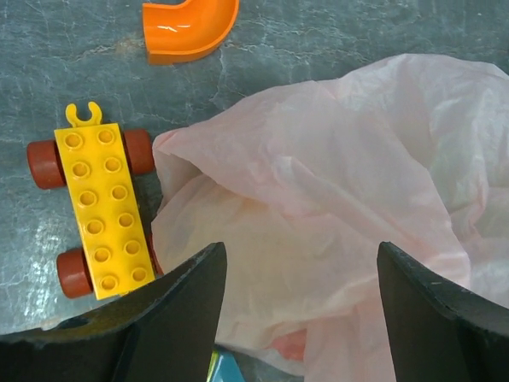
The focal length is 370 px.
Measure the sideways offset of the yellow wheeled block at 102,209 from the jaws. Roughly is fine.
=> 4 in to the left
